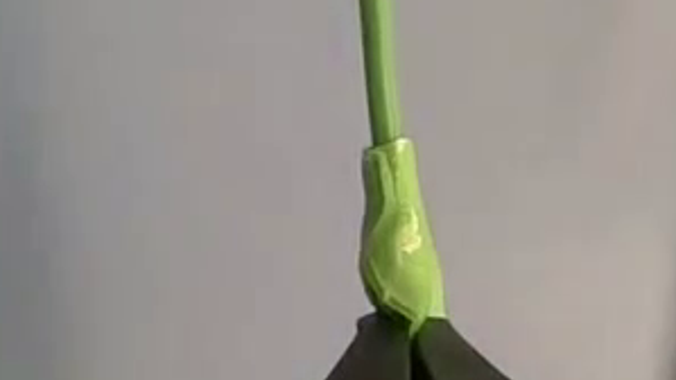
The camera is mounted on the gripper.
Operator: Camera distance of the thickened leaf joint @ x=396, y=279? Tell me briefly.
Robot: 101 millimeters.
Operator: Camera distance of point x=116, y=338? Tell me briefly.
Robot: 196 millimeters.
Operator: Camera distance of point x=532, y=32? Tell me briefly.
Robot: 279 millimeters.
